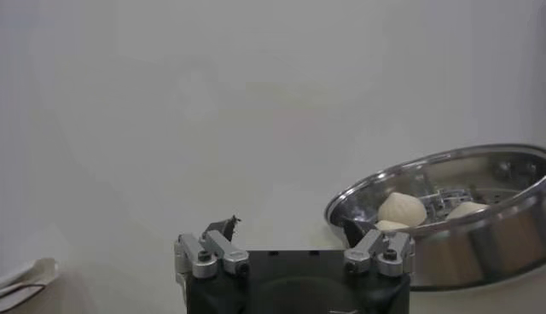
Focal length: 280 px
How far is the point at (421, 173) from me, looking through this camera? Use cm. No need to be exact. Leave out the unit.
51

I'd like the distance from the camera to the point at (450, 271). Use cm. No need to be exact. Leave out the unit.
28

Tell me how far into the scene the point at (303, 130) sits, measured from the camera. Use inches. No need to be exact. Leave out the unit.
27

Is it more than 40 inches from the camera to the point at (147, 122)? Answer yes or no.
no

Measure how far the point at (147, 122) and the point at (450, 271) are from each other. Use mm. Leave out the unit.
632

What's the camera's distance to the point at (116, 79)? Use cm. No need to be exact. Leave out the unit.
64

